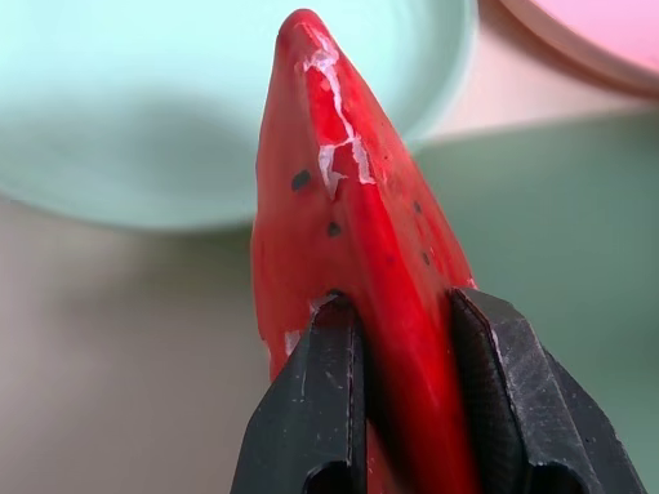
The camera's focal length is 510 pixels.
Input: Hey, which is nearer the camera, the surface at column 283, row 34 or the surface at column 395, row 355?
Output: surface at column 395, row 355
Input: How far from the camera would you say the surface at column 277, row 391 is in cm? Number only.
Output: 6.8
Input: At what distance from the camera does the surface at column 454, row 406 appear in cm? Number only.
Output: 7.0
Input: Please compare the surface at column 16, row 124 and the surface at column 350, row 121 and say which is nearer to the camera.
Output: surface at column 350, row 121
Input: What is the depth value of the surface at column 551, row 424 in cm? Number only.
Output: 5.9
Input: Length of the straight line joining the surface at column 283, row 34 and the surface at column 350, row 121 in cm? Number only.
Output: 2.8
